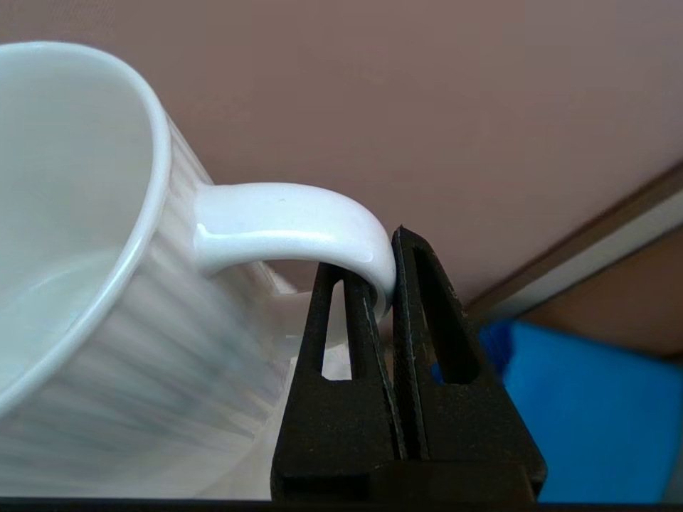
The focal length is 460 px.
Comparing the spot at (317, 21) with the cup at (23, 263), the nearer to the camera is the cup at (23, 263).
Seen from the camera, the spot at (623, 449) lies at a depth of 519 mm.
The depth of the spot at (435, 102) is 296 mm.
The distance between the lens and the spot at (550, 112) is 307 mm.
